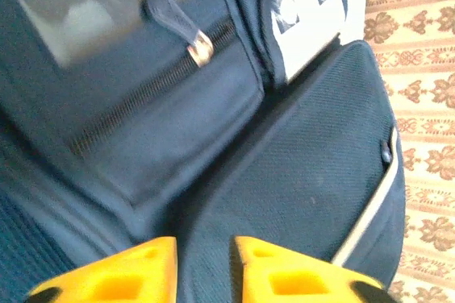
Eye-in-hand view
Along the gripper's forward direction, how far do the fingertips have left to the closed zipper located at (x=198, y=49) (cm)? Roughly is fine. 8cm.
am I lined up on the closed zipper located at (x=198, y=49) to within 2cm nope
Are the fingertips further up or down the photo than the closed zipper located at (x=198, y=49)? Down.
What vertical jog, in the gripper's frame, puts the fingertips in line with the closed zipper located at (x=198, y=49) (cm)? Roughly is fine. Up: 4cm.
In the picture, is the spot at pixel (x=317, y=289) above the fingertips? Nope.
